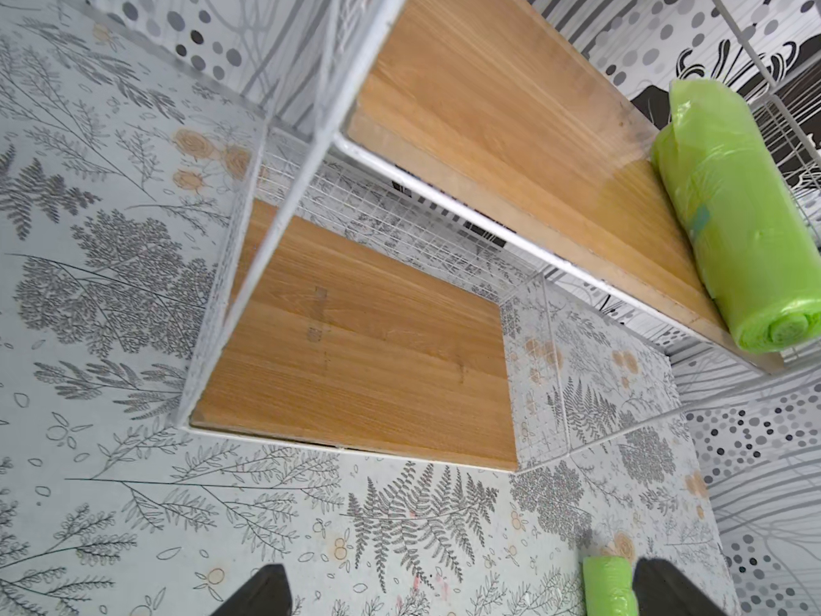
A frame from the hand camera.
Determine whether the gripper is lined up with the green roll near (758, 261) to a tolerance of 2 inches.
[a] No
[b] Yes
[a]
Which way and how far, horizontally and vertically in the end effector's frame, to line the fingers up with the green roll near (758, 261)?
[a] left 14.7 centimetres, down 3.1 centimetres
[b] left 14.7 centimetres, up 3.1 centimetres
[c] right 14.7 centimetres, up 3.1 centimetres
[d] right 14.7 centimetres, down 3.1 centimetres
[c]
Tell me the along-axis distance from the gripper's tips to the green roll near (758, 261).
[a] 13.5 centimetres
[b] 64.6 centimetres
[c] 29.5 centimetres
[a]
